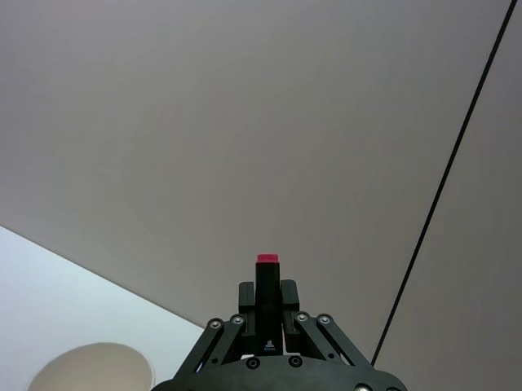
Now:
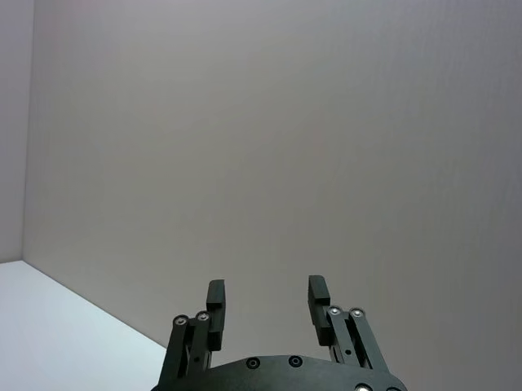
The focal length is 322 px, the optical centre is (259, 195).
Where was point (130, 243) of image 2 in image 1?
[45, 173]
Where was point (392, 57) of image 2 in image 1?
[270, 24]
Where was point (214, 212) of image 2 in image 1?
[123, 148]
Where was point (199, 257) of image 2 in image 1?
[111, 188]
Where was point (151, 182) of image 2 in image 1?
[61, 117]
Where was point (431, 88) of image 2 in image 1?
[296, 57]
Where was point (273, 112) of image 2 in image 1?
[173, 61]
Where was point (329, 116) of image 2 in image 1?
[220, 71]
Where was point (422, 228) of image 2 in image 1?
[283, 171]
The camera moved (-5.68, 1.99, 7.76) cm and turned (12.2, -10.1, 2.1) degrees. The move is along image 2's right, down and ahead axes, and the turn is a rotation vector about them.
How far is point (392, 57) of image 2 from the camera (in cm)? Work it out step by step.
Match in image 1: (270, 24)
Lens distortion: small
With the camera's turn undone = (270, 24) rotated by (-12.2, 10.1, -2.1) degrees = (320, 101)
Parallax in x = 320 − 392 = -72 px
Pixels from centre = 320 − 259 = 61 px
Depth = (focal length × move right − pixels from centre × move ahead) / parallax = (322 × (-5.68) − 61 × 7.76) / (-72) = (-1828.96 − 473.36) / (-72) = -2302.32 / (-72) = 32.0 cm
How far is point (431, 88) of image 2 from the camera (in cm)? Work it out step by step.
Match in image 1: (296, 57)
Lens distortion: small
With the camera's turn undone = (296, 57) rotated by (-12.2, 10.1, -2.1) degrees = (347, 127)
Parallax in x = 347 − 431 = -84 px
Pixels from centre = 347 − 259 = 88 px
Depth = (focal length × move right − pixels from centre × move ahead) / parallax = (322 × (-5.68) − 88 × 7.76) / (-84) = (-1828.96 − 682.88) / (-84) = -2511.84 / (-84) = 29.9 cm
